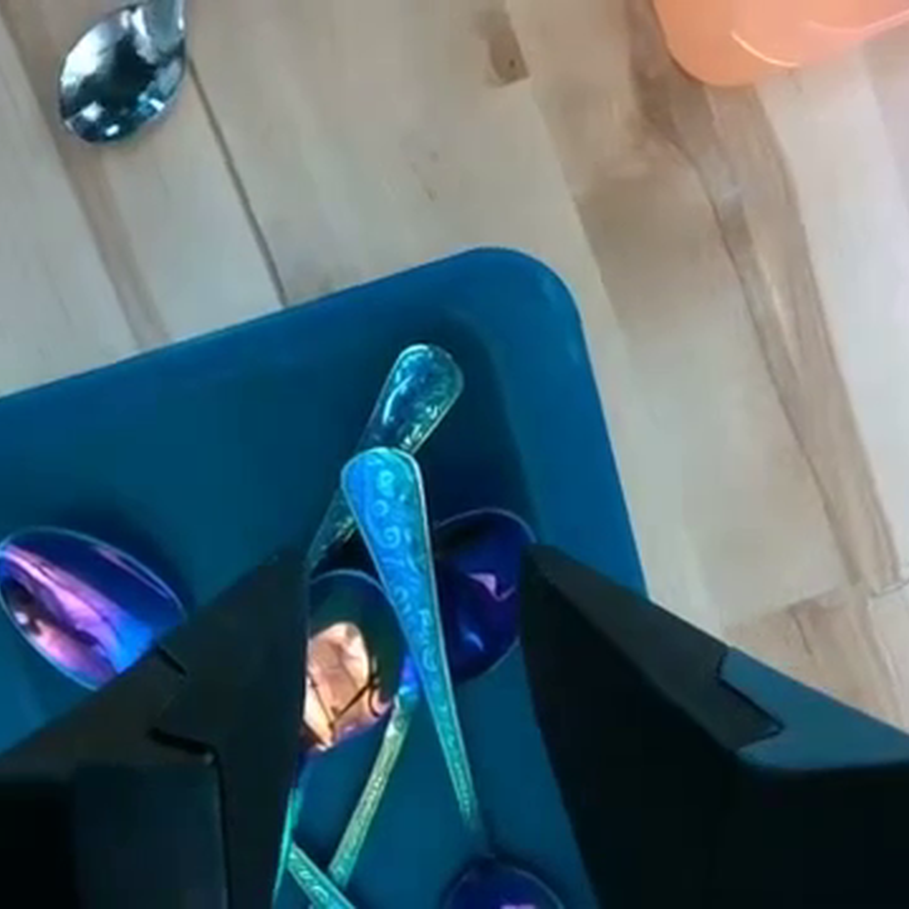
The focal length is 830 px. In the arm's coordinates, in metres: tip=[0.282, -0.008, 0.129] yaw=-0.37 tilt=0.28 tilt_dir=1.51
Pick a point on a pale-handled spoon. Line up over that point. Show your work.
Pale-handled spoon: at (385, 491)
Where the gripper would land: (434, 478)
Gap right in the image ≈ -0.013 m
Gap up in the image ≈ 0.000 m
Image right, in the arm's axes = (cos(yaw), sin(yaw)) = (cos(-0.37), sin(-0.37)) = (0.932, -0.362)
Image up, in the arm's axes = (-sin(yaw), cos(yaw)) = (0.362, 0.932)
Move = gap right × image right + gap up × image up = -0.013 × (0.932, -0.362) + 0.000 × (0.362, 0.932) = (-0.012, 0.005) m
Target = tip + move = (0.282, -0.008) + (-0.012, 0.005) = (0.270, -0.003) m
Distance to move = √((-0.012)² + 0.005²) = 0.013 m
Lined up already (within 0.02 m)? 0.013 < 0.02, so yes
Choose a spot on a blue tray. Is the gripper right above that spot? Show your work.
Blue tray: at (175, 453)
Where the gripper would land: (434, 478)
Gap right in the image ≈ -0.075 m
Gap up in the image ≈ 0.007 m
Image right, in the arm's axes = (cos(yaw), sin(yaw)) = (cos(-0.37), sin(-0.37)) = (0.932, -0.362)
Image up, in the arm's axes = (-sin(yaw), cos(yaw)) = (0.362, 0.932)
Move = gap right × image right + gap up × image up = -0.075 × (0.932, -0.362) + 0.007 × (0.362, 0.932) = (-0.067, 0.034) m
Target = tip + move = (0.282, -0.008) + (-0.067, 0.034) = (0.215, 0.026) m
Distance to move = √((-0.067)² + 0.034²) = 0.075 m
Lined up (within 0.02 m)? 0.075 ≥ 0.02, so no
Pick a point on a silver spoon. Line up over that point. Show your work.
Silver spoon: at (124, 59)
Where the gripper would land: (434, 478)
Gap right in the image ≈ -0.086 m
Gap up in the image ≈ 0.118 m
Image right, in the arm's axes = (cos(yaw), sin(yaw)) = (cos(-0.37), sin(-0.37)) = (0.932, -0.362)
Image up, in the arm's axes = (-sin(yaw), cos(yaw)) = (0.362, 0.932)
Move = gap right × image right + gap up × image up = -0.086 × (0.932, -0.362) + 0.118 × (0.362, 0.932) = (-0.037, 0.141) m
Target = tip + move = (0.282, -0.008) + (-0.037, 0.141) = (0.245, 0.133) m
Distance to move = √((-0.037)² + 0.141²) = 0.146 m
Lined up already (within 0.02 m)? 0.146 ≥ 0.02, so no
